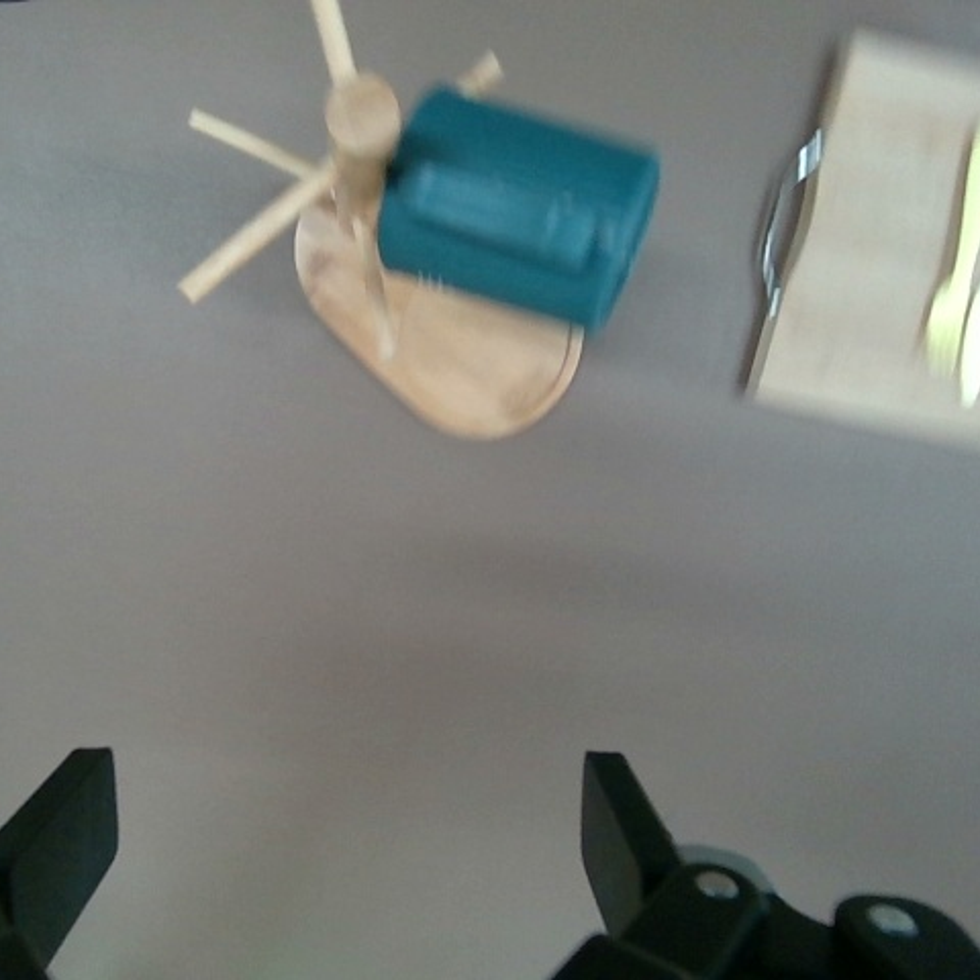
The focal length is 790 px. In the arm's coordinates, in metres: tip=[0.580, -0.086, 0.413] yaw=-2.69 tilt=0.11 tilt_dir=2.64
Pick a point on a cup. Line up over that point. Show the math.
Cup: at (525, 201)
Going straight down, the gripper lands at: (346, 481)
Gap right in the image: about 0.068 m
Gap up in the image: about 0.145 m
Image right, in the arm's axes = (cos(yaw), sin(yaw)) = (cos(-2.69), sin(-2.69)) = (-0.900, -0.436)
Image up, in the arm's axes = (-sin(yaw), cos(yaw)) = (0.436, -0.900)
Move = gap right * image right + gap up * image up = 0.068 * (-0.900, -0.436) + 0.145 * (0.436, -0.900) = (0.002, -0.160) m
New position = tip + move = (0.580, -0.086) + (0.002, -0.160) = (0.582, -0.246) m
Distance to move = sqrt(0.002^2 + (-0.160)^2) = 0.160 m
Lined up before the move (within 0.02 m)? 0.160 >= 0.02, so no
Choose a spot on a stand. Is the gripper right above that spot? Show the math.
Stand: at (454, 356)
Going straight down, the gripper lands at: (346, 481)
Gap right in the image: about 0.077 m
Gap up in the image: about 0.088 m
Image right, in the arm's axes = (cos(yaw), sin(yaw)) = (cos(-2.69), sin(-2.69)) = (-0.900, -0.436)
Image up, in the arm's axes = (-sin(yaw), cos(yaw)) = (0.436, -0.900)
Move = gap right * image right + gap up * image up = 0.077 * (-0.900, -0.436) + 0.088 * (0.436, -0.900) = (-0.031, -0.113) m
New position = tip + move = (0.580, -0.086) + (-0.031, -0.113) = (0.549, -0.199) m
Distance to move = sqrt((-0.031)^2 + (-0.113)^2) = 0.117 m
Lined up (within 0.02 m)? 0.117 >= 0.02, so no
